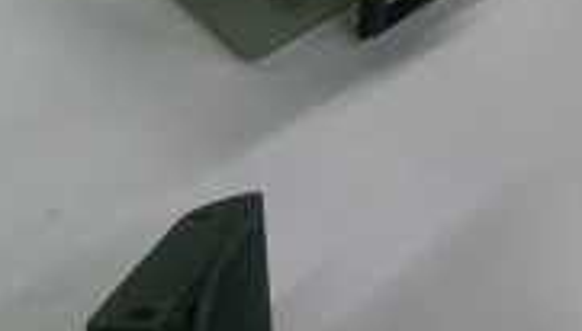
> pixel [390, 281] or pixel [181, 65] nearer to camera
pixel [390, 281]
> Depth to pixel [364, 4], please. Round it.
14 centimetres
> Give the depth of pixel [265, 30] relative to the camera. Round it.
14 centimetres
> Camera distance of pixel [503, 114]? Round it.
15 centimetres
